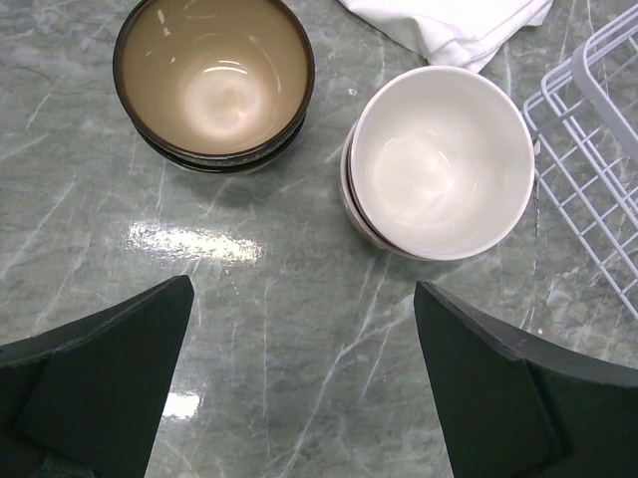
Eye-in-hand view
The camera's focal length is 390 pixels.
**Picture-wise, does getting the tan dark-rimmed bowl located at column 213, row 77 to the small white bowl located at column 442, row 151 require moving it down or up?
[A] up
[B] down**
B

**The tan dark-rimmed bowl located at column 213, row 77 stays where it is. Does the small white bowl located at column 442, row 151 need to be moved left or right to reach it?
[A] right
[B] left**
B

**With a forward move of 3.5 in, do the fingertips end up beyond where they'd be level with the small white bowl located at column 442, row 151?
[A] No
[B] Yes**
A

